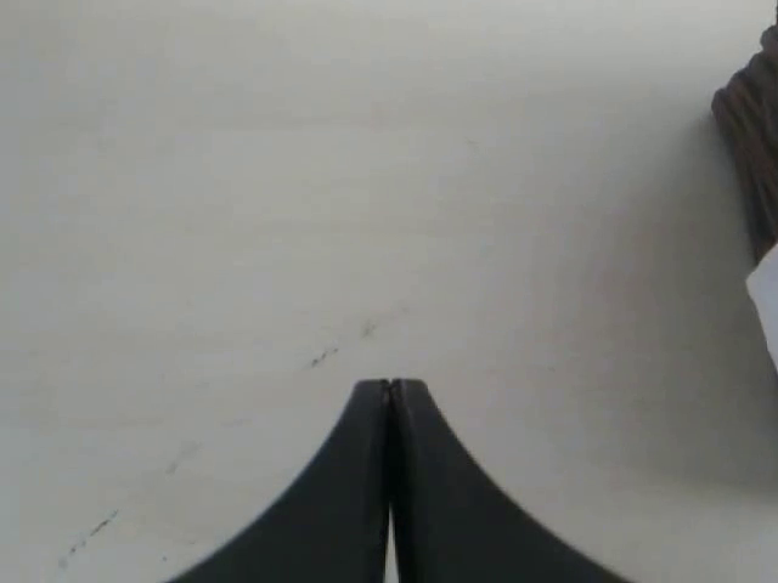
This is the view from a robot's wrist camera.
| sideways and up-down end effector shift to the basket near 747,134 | right: 17.7 centimetres, up: 2.7 centimetres |
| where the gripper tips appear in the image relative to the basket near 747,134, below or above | below |
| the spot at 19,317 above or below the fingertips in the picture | above |
